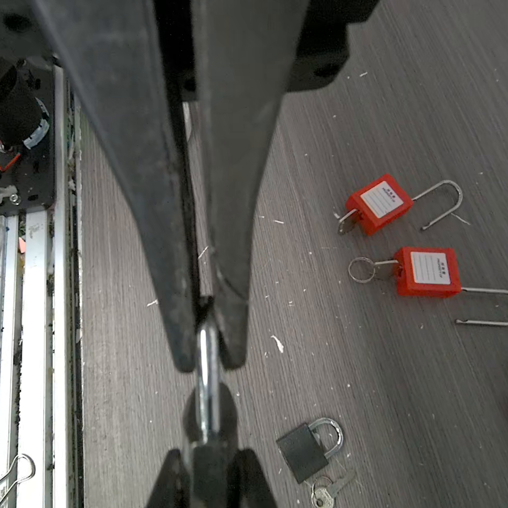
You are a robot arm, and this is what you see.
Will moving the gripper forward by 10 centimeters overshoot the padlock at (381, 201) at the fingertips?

no

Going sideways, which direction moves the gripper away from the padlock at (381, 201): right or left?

left

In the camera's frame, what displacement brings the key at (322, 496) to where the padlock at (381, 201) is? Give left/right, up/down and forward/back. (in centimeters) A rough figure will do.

right by 7 centimeters, then up by 22 centimeters, then forward by 6 centimeters

